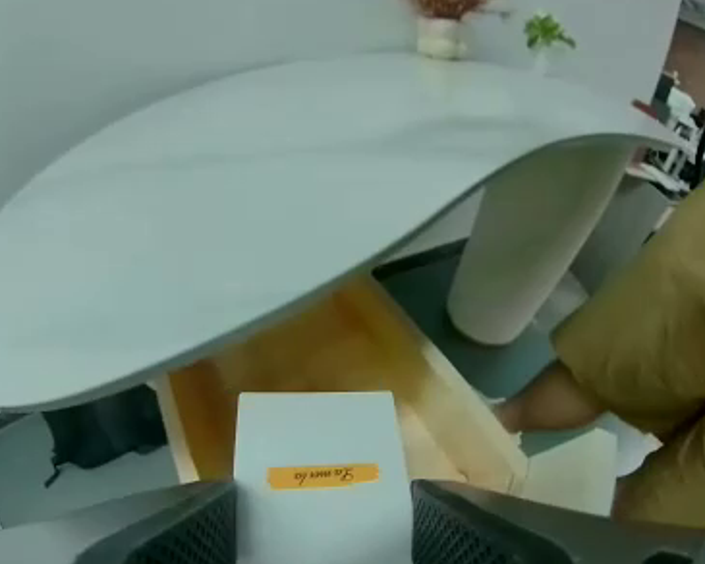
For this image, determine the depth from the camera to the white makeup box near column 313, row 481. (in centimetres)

8.1 centimeters

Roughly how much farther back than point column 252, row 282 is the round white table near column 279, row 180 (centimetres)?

5.1 centimeters

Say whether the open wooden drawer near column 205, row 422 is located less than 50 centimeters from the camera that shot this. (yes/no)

yes

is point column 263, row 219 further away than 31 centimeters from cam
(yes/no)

no

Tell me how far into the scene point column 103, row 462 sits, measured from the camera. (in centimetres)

61.3 centimeters

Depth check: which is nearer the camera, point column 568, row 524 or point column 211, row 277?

point column 568, row 524

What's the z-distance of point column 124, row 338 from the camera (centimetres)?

8.5 centimeters

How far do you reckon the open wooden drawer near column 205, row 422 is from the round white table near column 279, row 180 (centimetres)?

23.0 centimeters

